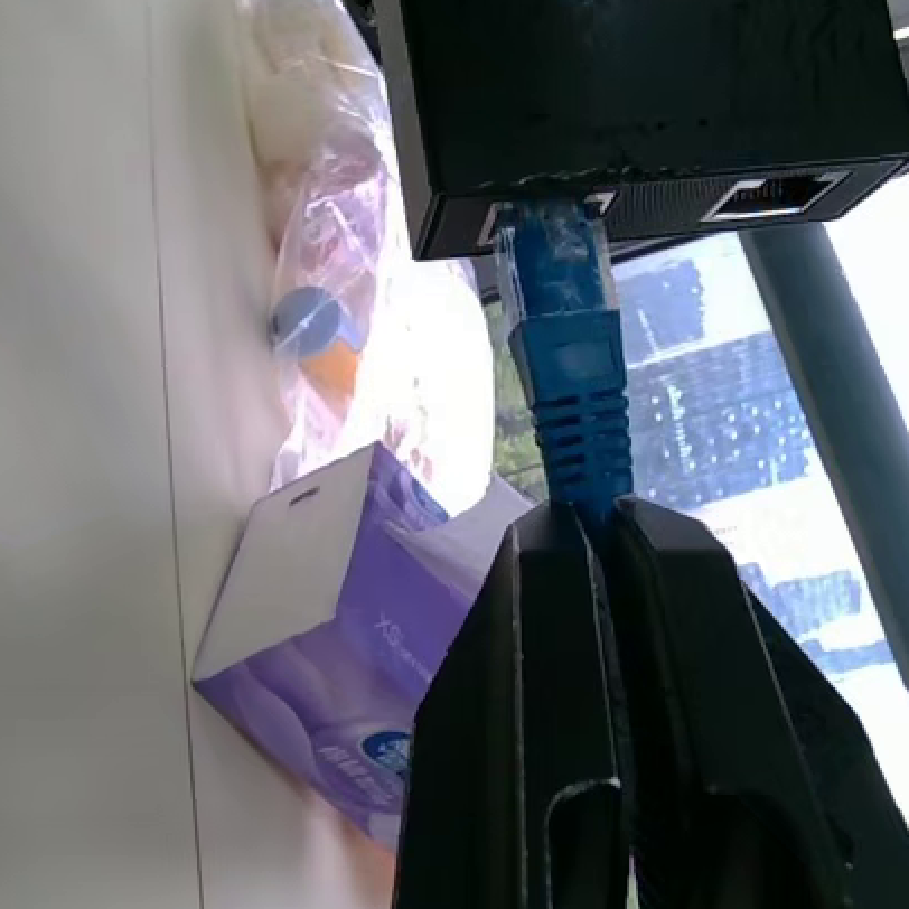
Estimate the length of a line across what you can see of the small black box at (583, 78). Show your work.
True size ≈ 5.3 cm
Opposite edges: (391, 98), (897, 48)
Size in pixels = sqrt((897 - 391)^2 + (98 - 48)^2) = 508 px
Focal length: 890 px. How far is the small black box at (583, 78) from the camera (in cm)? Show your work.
Depth = focal length * true size / size in pixels = 890 * 5.3 / 508 = 9.3 cm
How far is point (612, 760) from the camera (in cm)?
6.0
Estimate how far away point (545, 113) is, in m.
0.089
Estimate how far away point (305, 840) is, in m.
0.272
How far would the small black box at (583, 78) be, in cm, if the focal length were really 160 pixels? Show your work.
Depth = focal length * true size / size in pixels = 160 * 5.3 / 508 = 1.7 cm
